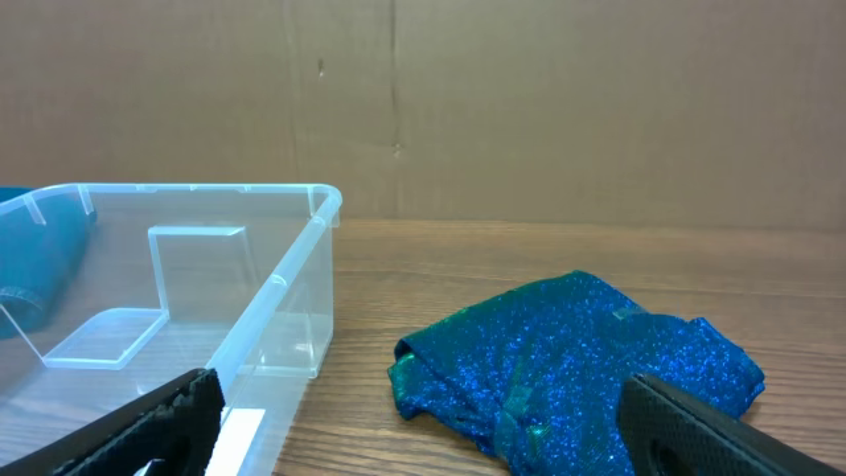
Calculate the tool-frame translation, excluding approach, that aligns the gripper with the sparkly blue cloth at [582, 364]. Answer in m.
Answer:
0.117 to the right, then 0.141 down
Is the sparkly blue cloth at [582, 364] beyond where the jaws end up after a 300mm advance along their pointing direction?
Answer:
no
